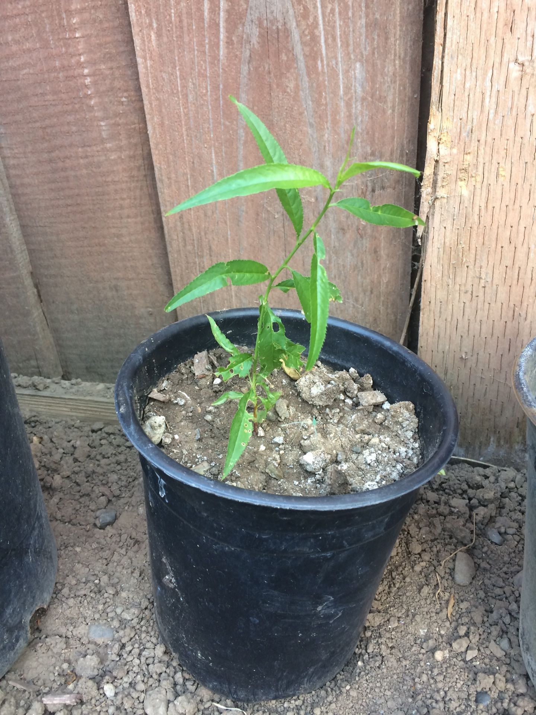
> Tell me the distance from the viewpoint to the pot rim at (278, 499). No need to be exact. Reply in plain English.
Seen from the camera, the pot rim at (278, 499) lies at a depth of 38 cm.
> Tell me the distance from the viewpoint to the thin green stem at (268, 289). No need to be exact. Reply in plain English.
Seen from the camera, the thin green stem at (268, 289) lies at a depth of 41 cm.
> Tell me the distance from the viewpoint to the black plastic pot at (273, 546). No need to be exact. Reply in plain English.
Seen from the camera, the black plastic pot at (273, 546) lies at a depth of 41 cm.
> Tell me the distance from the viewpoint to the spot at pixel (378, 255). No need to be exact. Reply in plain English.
Seen from the camera, the spot at pixel (378, 255) lies at a depth of 54 cm.
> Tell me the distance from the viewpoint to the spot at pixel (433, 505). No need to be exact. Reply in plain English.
Seen from the camera, the spot at pixel (433, 505) lies at a depth of 58 cm.
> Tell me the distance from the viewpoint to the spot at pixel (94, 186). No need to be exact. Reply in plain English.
Seen from the camera, the spot at pixel (94, 186) lies at a depth of 58 cm.
